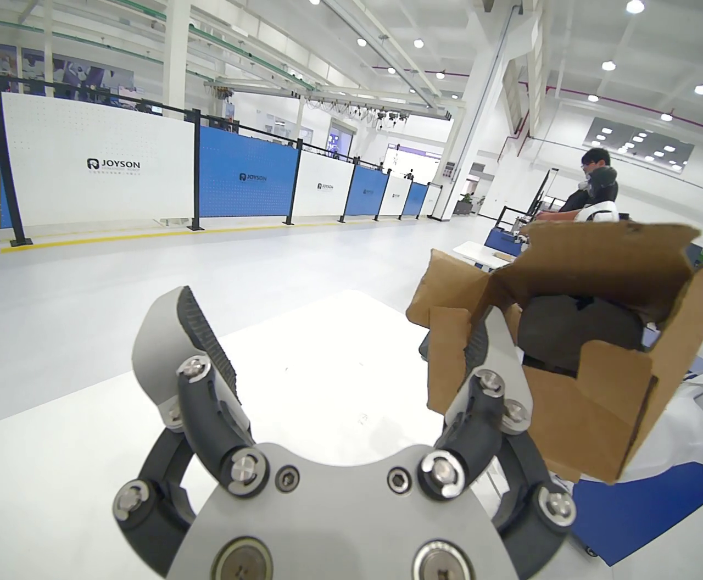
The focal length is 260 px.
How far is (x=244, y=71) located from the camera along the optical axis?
4938mm

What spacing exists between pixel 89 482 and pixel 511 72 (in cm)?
814.4

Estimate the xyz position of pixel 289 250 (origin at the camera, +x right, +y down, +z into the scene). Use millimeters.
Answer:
(-613, -546, 3064)

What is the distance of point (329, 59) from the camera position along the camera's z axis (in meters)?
5.349

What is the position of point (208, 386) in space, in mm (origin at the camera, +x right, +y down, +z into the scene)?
(-41, 28, 80)

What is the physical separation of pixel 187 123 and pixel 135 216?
999 millimetres

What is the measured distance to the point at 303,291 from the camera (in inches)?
89.49

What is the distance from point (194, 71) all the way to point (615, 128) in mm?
8793

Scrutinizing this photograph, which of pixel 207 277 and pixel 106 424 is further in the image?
pixel 207 277

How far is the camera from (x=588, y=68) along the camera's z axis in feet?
14.248

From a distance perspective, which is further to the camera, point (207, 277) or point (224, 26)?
point (224, 26)

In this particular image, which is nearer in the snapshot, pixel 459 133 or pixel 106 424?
pixel 106 424

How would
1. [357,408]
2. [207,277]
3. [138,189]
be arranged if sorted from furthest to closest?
[138,189] → [207,277] → [357,408]

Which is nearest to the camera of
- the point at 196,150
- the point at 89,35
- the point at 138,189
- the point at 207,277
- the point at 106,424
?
the point at 106,424

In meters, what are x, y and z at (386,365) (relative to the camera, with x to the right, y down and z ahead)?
(0.098, 0.150, 0.576)

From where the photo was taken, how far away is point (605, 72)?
4.169 m

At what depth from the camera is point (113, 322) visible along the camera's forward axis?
55.61 inches

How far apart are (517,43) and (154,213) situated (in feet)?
19.880

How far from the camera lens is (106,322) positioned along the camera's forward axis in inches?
55.00

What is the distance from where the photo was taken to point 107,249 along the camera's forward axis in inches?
81.63

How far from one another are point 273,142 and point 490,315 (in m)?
3.737

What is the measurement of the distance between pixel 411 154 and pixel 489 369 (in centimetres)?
741.8

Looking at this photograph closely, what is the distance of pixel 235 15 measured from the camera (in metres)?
4.046
